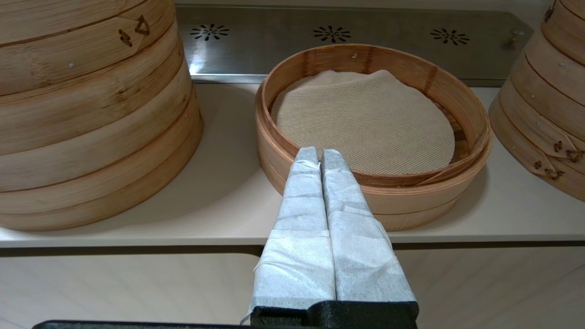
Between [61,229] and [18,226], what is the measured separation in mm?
36

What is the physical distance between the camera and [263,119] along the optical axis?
0.337m

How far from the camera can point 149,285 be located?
374 millimetres

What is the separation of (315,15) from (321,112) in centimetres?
41.2

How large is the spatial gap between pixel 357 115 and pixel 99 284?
1.285 ft

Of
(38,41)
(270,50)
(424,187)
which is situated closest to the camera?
(38,41)

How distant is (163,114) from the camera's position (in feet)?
0.999

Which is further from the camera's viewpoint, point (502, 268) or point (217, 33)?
point (217, 33)

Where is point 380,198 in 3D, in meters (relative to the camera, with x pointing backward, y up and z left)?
(-0.277, -0.028, -0.082)

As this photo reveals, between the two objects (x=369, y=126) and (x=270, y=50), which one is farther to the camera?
(x=270, y=50)

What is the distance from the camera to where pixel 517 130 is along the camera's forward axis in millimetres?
383

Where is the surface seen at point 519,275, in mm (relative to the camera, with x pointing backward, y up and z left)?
(-386, -141, -298)

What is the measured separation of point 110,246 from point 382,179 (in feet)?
0.963

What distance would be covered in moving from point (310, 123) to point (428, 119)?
0.156 metres

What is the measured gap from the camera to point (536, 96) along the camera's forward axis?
0.354 m

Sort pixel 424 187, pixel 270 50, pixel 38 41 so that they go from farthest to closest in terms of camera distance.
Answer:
pixel 270 50, pixel 424 187, pixel 38 41

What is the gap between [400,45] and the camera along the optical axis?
2.016 feet

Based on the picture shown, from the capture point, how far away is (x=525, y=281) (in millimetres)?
402

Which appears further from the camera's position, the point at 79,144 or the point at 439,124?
the point at 439,124

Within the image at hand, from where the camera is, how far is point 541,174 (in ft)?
1.207

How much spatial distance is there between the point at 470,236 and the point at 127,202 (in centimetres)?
37.5

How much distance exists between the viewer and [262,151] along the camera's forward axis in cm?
35.0

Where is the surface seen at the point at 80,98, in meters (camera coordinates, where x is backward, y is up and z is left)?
(-0.228, 0.054, 0.165)
